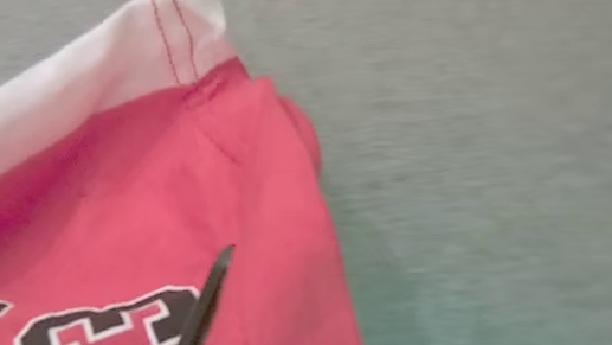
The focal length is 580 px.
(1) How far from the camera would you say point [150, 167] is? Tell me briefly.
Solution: Close to 13.2cm.
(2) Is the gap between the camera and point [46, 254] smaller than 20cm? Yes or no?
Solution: yes
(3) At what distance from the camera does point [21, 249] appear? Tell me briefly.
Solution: Roughly 12.5cm from the viewpoint.
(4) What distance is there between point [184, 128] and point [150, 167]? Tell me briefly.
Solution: Around 1.3cm.
